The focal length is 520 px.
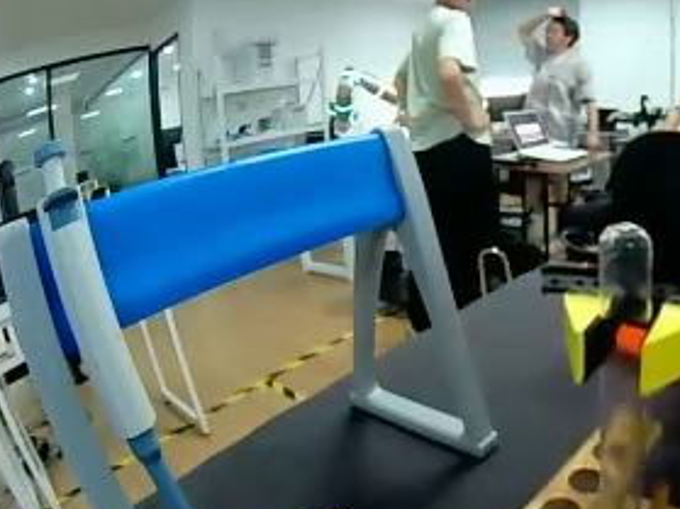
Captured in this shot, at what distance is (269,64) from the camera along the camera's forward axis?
15.522 ft

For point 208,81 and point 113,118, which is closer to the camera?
point 208,81

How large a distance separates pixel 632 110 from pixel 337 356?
4357 mm

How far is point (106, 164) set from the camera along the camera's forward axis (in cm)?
543.1

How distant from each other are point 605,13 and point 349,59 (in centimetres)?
278.4

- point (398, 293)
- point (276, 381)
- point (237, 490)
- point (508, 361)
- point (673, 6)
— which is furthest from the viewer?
point (673, 6)

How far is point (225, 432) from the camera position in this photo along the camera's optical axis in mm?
1930

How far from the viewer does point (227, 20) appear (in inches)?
178.94

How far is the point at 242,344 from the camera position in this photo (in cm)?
269.8

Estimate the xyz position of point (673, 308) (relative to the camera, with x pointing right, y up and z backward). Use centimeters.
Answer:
(12.7, -1.9, -16.9)

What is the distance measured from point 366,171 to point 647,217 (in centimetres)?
20.0

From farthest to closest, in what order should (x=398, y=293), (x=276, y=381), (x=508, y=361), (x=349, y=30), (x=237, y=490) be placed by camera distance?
(x=349, y=30) → (x=398, y=293) → (x=276, y=381) → (x=508, y=361) → (x=237, y=490)

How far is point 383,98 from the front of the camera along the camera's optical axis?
9.353 feet

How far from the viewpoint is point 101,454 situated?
0.772 feet

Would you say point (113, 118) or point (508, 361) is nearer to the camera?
point (508, 361)

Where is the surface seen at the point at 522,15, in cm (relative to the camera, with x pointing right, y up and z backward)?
(189.8, 290.6, -544.6)

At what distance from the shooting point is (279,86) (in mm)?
4778

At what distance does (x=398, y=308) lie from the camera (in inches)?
110.73

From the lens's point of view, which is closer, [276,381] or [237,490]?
[237,490]

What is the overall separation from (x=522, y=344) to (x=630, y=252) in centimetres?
44.8

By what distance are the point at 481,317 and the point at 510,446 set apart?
0.916 feet

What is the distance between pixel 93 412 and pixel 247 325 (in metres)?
1.033

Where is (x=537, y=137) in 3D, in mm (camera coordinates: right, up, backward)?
(1069, 686, -2735)
